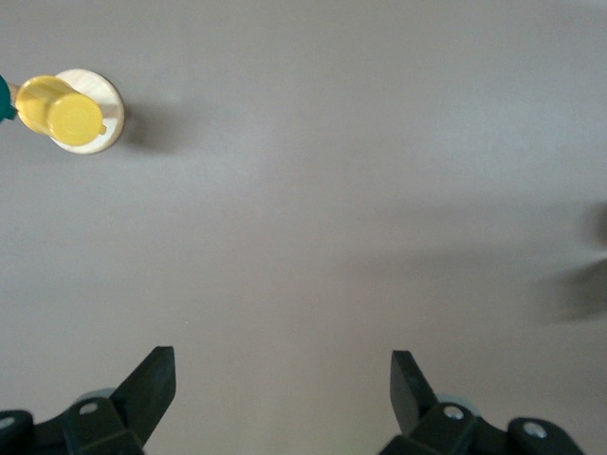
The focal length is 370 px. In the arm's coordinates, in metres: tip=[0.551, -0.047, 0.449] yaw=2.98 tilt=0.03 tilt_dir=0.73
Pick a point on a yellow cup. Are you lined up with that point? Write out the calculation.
Yellow cup: at (55, 111)
Where the gripper would land: (305, 238)
Offset right in the image ≈ -0.292 m
Offset up in the image ≈ 0.180 m
Image right, in the arm's axes = (cos(yaw), sin(yaw)) = (cos(2.98), sin(2.98)) = (-0.987, 0.161)
Image up, in the arm's axes = (-sin(yaw), cos(yaw)) = (-0.161, -0.987)
Move = offset right × image right + offset up × image up = -0.292 × (-0.987, 0.161) + 0.180 × (-0.161, -0.987) = (0.259, -0.225) m
New position = tip + move = (0.551, -0.047) + (0.259, -0.225) = (0.810, -0.272) m
Length of the move = √(0.259² + (-0.225)²) = 0.343 m
Lined up (within 0.02 m)? 0.343 ≥ 0.02, so no
